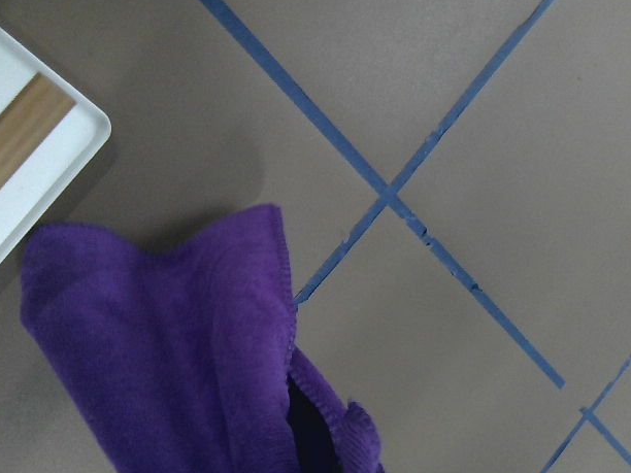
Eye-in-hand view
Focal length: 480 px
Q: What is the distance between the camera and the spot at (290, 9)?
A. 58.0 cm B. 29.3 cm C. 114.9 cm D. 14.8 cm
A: B.
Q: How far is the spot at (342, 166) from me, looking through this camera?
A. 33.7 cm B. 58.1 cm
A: A.
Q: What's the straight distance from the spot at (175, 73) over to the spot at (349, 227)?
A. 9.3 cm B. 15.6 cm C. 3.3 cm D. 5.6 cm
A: B.
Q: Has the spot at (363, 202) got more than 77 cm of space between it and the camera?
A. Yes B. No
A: B.
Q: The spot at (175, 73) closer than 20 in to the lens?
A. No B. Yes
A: B.
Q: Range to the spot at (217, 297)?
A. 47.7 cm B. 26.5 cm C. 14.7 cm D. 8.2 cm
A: B.
